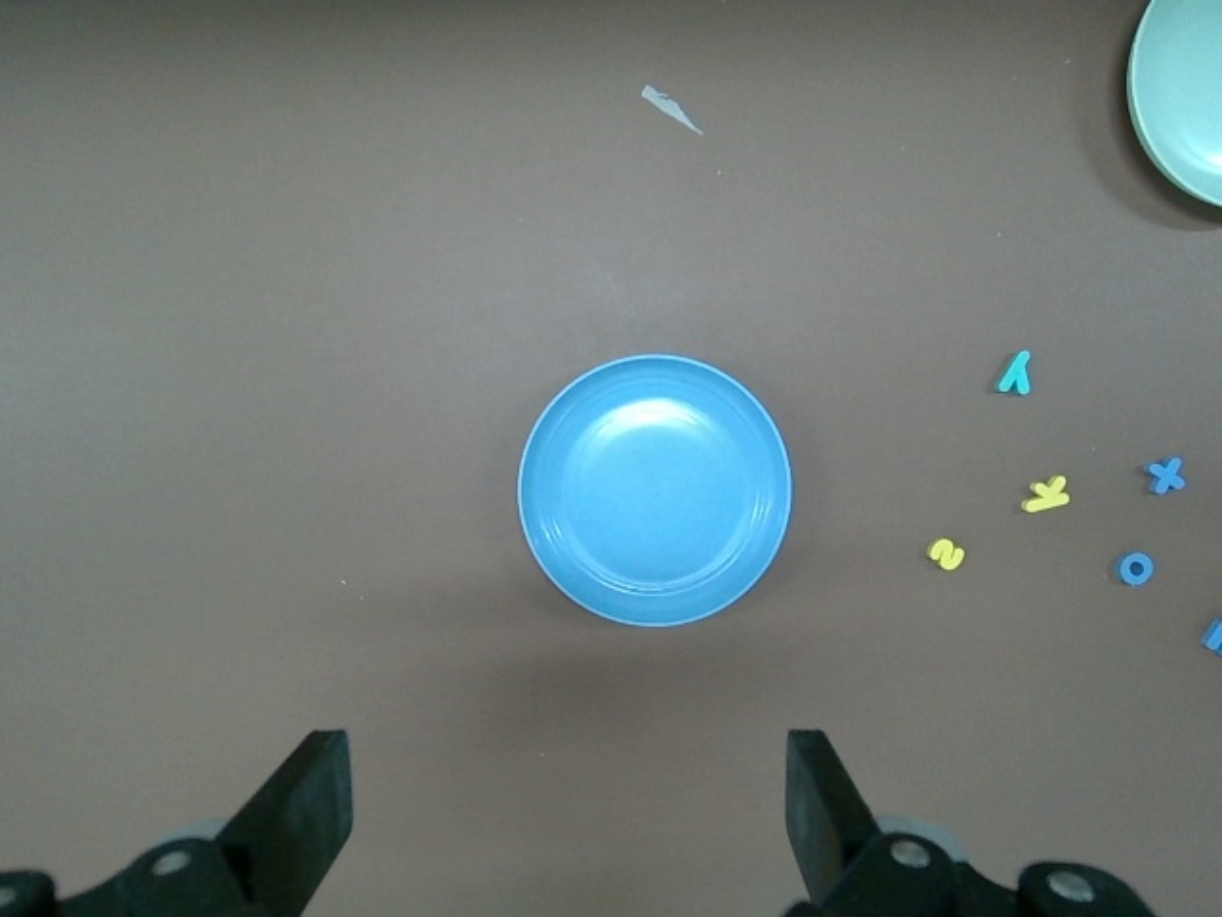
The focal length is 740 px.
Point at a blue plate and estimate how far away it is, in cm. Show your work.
Pixel: (653, 490)
Opposite edges: (518, 491), (791, 491)
Size in pixels = 791 - 518 = 273 px
Actual size ≈ 19.7 cm
Distance = focal length · actual size / size in pixels = 740 · 19.7 / 273 = 53.4 cm
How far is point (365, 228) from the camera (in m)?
0.544
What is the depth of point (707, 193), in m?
0.545
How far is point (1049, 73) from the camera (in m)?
0.542
